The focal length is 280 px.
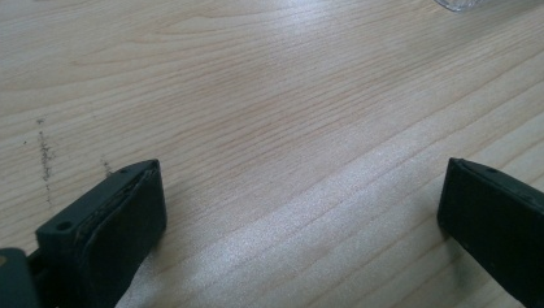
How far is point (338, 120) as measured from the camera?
115mm

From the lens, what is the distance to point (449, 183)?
0.08 m

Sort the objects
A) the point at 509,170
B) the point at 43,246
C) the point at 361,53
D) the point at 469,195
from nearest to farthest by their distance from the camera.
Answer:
the point at 43,246 → the point at 469,195 → the point at 509,170 → the point at 361,53

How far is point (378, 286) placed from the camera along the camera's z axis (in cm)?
8.9

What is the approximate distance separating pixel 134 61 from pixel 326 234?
0.367 ft

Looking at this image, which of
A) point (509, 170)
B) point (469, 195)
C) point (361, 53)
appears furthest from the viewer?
point (361, 53)

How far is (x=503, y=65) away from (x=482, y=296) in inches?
4.06

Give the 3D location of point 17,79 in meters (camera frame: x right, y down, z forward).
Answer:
(-0.113, -0.033, 0.123)

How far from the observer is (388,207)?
0.10 m

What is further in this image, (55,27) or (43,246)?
(55,27)

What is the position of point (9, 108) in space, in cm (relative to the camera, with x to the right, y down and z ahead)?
(-11.0, -1.9, 11.6)

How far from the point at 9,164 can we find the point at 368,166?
13.6 centimetres

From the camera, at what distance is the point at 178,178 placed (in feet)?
0.34

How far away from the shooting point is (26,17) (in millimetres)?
140

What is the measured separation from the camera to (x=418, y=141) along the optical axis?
0.11 m

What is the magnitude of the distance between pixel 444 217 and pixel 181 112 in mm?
105

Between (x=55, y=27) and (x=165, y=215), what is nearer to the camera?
(x=165, y=215)

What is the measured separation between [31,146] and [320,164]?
0.11 metres

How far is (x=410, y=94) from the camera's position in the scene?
0.398 ft

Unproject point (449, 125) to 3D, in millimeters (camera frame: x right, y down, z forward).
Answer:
(73, -12, 115)

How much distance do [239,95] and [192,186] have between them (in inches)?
1.71

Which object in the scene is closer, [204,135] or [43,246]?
[43,246]

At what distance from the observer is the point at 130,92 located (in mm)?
120
